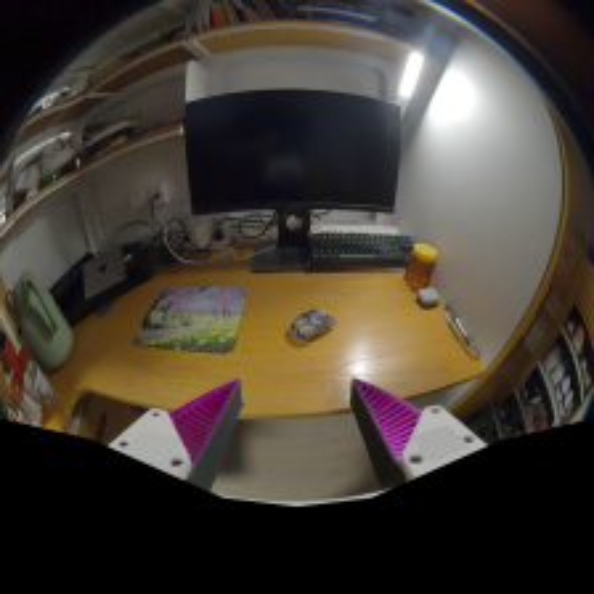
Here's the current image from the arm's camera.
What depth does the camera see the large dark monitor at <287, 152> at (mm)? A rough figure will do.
The large dark monitor at <287, 152> lies at roughly 488 millimetres from the camera.
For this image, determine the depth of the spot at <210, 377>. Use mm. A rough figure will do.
The depth of the spot at <210, 377> is 396 millimetres.
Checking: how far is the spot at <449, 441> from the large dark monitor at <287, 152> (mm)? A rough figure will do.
A string stretched from the spot at <449, 441> to the large dark monitor at <287, 152> would measure 595 millimetres.
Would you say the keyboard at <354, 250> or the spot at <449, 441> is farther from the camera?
Between the keyboard at <354, 250> and the spot at <449, 441>, the one lying at greater depth is the keyboard at <354, 250>.
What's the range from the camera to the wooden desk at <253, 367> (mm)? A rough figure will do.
In camera coordinates, the wooden desk at <253, 367> has a depth of 421 millimetres.
